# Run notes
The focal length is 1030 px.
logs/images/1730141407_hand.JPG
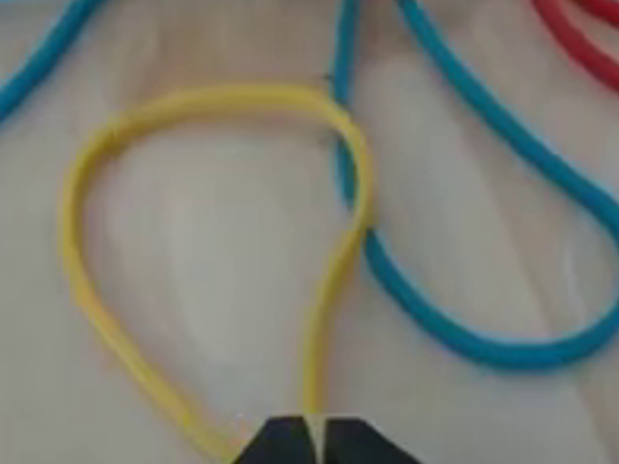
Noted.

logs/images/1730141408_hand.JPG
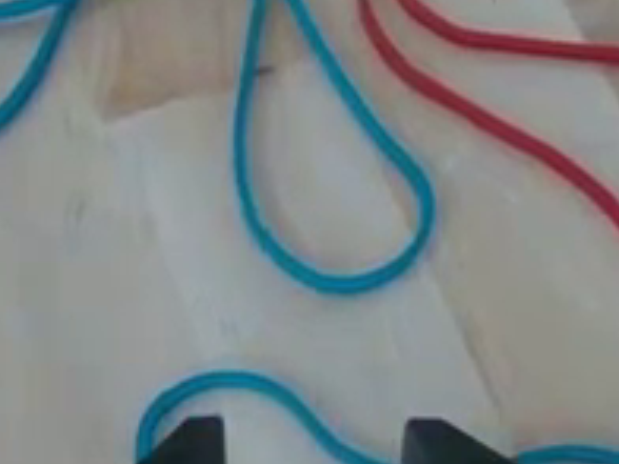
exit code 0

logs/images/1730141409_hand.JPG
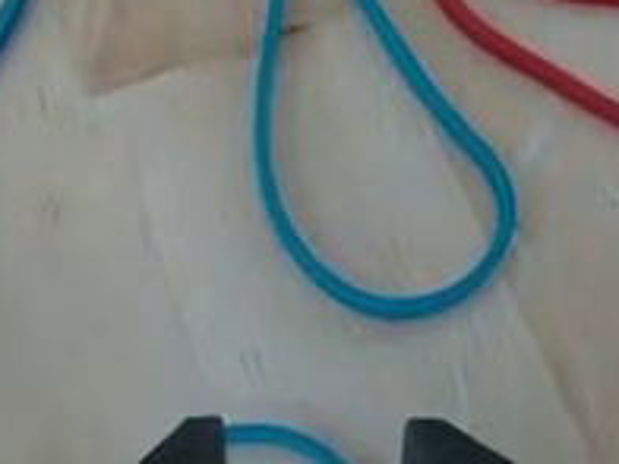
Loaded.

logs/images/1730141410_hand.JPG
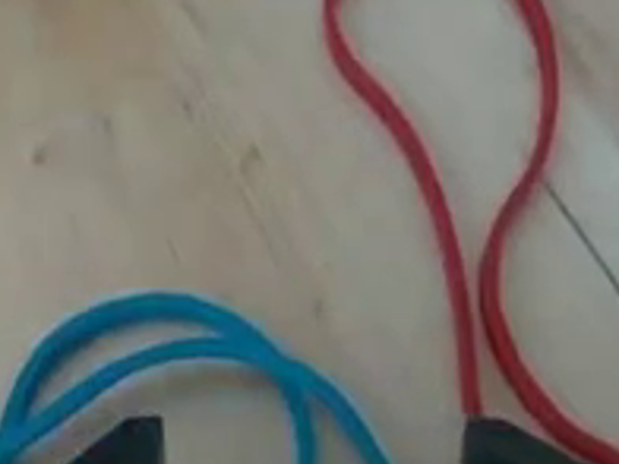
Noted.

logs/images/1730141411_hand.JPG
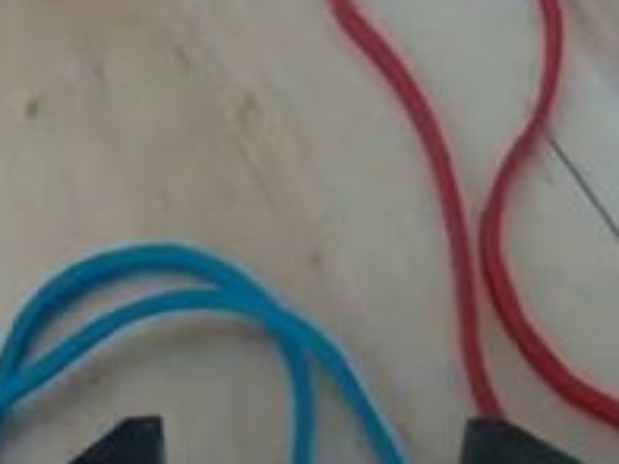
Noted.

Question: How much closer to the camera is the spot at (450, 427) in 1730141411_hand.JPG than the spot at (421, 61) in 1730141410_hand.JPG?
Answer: 2.7 cm.

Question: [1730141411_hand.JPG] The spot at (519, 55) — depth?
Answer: 13.5 cm.

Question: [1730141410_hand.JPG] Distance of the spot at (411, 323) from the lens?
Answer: 12.3 cm.

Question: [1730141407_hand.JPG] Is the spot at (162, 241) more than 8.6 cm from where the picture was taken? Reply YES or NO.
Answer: YES.

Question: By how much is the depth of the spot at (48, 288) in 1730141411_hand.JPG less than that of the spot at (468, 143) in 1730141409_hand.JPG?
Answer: 2.5 cm.

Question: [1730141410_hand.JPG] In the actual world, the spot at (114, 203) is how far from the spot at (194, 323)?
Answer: 2.0 cm.

